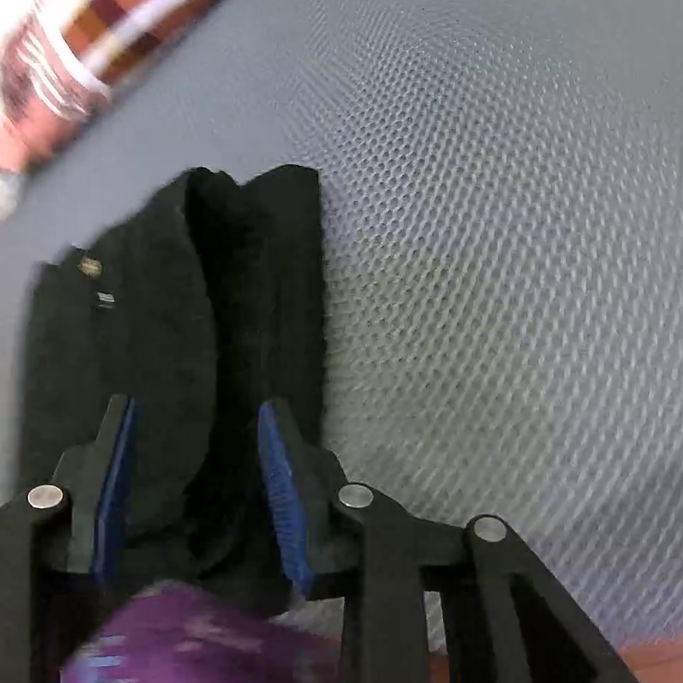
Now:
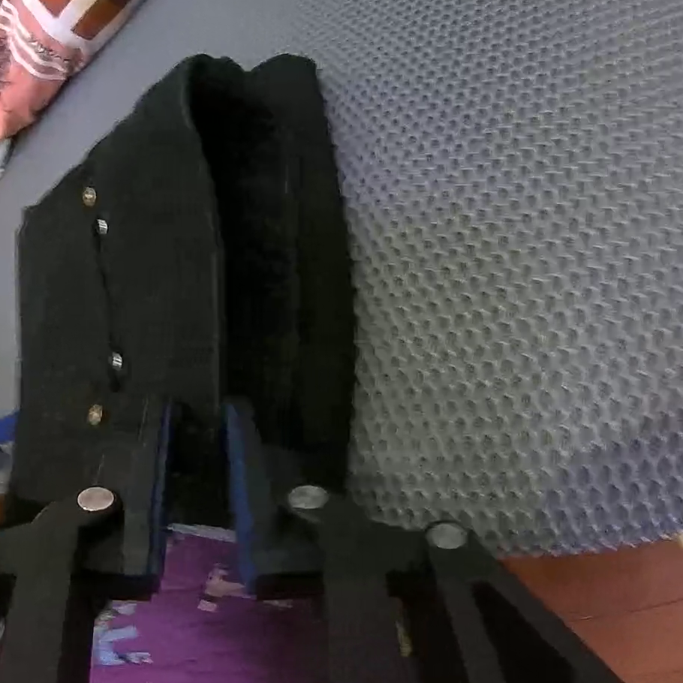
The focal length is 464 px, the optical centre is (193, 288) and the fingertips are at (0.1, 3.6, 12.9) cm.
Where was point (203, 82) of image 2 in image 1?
[201, 192]
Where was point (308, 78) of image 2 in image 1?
[305, 183]
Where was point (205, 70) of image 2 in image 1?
[203, 182]
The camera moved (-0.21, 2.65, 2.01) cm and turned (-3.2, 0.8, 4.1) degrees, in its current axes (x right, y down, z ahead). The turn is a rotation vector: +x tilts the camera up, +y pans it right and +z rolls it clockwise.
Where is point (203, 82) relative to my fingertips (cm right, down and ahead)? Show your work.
Same point in image 1: (201, 192)
Lens distortion: too large to triangulate
Depth by eye ≈ 16.2 cm
Right of the camera ≈ 0.4 cm
Down from the camera ≈ -7.8 cm
From the fingertips = (right, down, depth) - fingertips = (0.4, -7.8, 16.2) - (0.1, 3.6, 12.9) = (0.3, -11.4, 3.3) cm
Is that point where the fingertips would close? no
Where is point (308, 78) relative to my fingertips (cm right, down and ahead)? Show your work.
Same point in image 1: (305, 183)
Lens distortion: too large to triangulate
Depth by eye ≈ 19.2 cm
Right of the camera ≈ 5.2 cm
Down from the camera ≈ -9.6 cm
From the fingertips = (right, down, depth) - fingertips = (5.2, -9.6, 19.2) - (0.1, 3.6, 12.9) = (5.1, -13.2, 6.3) cm
Is that point where the fingertips would close? no
